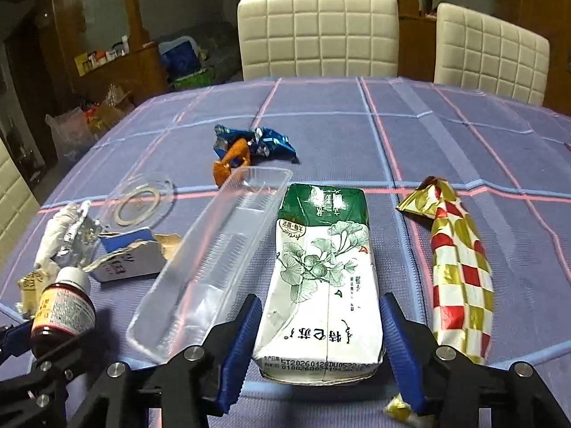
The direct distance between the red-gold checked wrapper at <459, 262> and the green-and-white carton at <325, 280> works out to 7.4 centimetres.
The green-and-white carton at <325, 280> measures 4.6 centimetres across.
